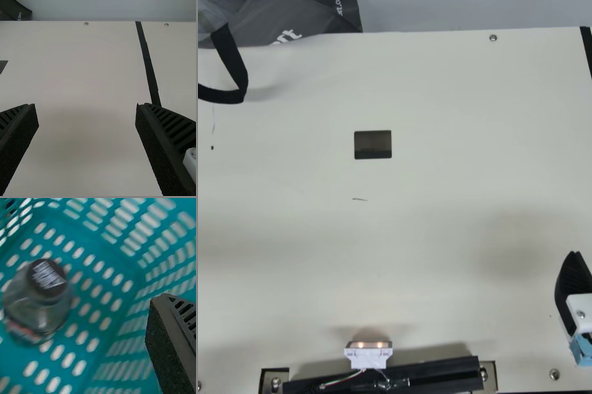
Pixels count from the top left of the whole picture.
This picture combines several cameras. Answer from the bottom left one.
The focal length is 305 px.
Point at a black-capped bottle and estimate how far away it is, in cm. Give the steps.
Location: (37, 307)
Edge pixels: (10, 282), (65, 319)
Apparent size = sqrt((65 - 10)^2 + (319 - 282)^2) = 66 px
Physical size ≈ 6.4 cm
Distance = focal length * physical size / apparent size = 305 * 6.4 / 66 = 29.6 cm
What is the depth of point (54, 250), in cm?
46.7
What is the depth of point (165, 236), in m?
0.399
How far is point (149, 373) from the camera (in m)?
0.267
